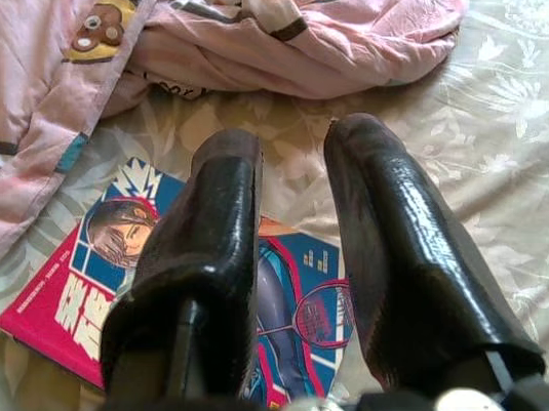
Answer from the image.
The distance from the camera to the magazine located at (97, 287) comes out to 29 centimetres.
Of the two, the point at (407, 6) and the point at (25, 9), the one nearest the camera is the point at (25, 9).
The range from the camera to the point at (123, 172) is 34 centimetres.
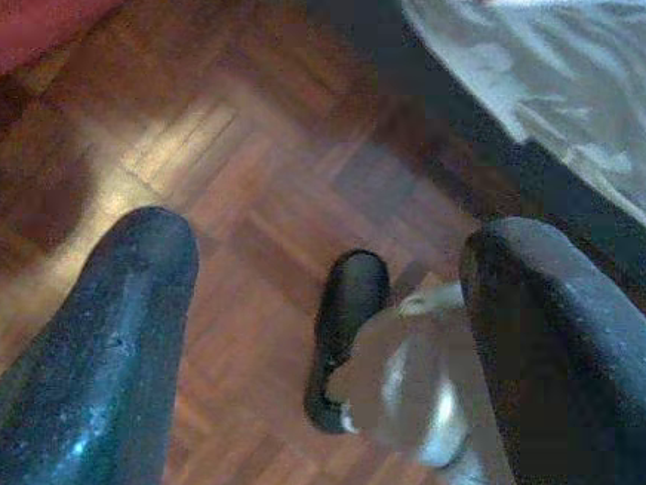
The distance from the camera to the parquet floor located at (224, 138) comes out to 63 centimetres.
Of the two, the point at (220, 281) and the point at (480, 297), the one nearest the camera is the point at (480, 297).
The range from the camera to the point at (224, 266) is 64 centimetres.
